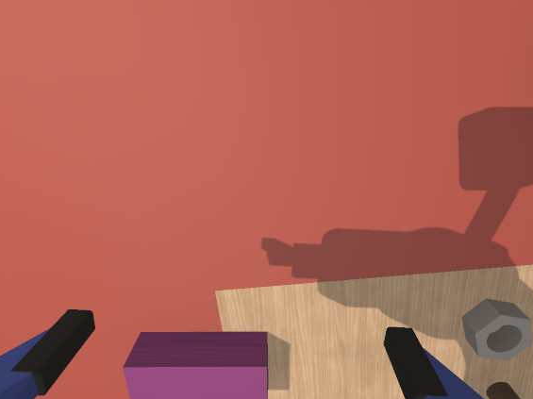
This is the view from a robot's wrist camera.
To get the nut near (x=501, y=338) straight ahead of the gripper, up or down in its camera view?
down
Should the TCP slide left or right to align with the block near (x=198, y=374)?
left
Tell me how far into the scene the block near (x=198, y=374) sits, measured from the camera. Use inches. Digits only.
10.1
